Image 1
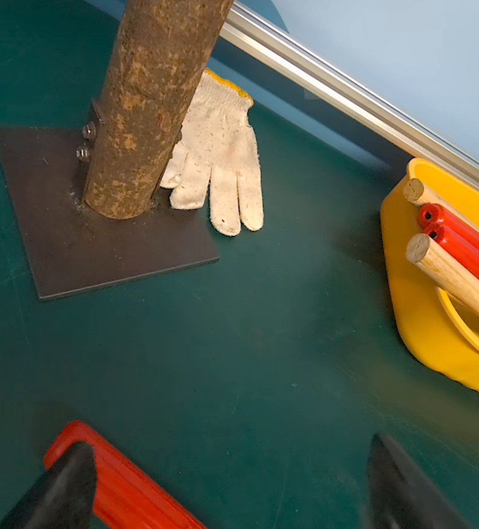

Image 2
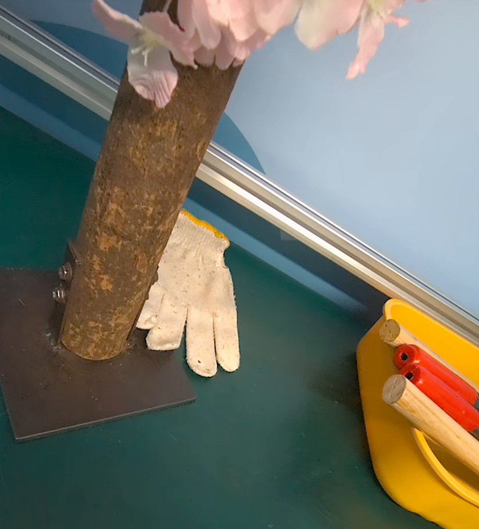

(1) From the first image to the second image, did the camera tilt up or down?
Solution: up
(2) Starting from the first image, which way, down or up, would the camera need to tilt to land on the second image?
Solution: up
